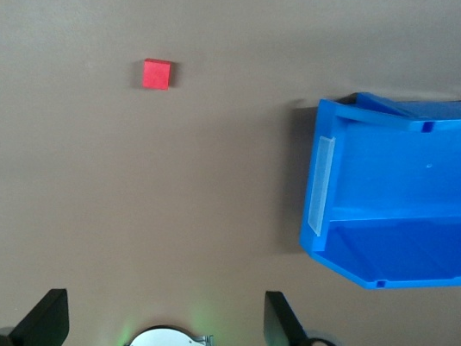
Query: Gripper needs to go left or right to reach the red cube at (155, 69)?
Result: left
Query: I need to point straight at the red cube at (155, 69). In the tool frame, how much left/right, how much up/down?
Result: left by 3.3 cm and up by 19.0 cm
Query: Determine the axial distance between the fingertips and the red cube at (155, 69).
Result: 29.1 cm
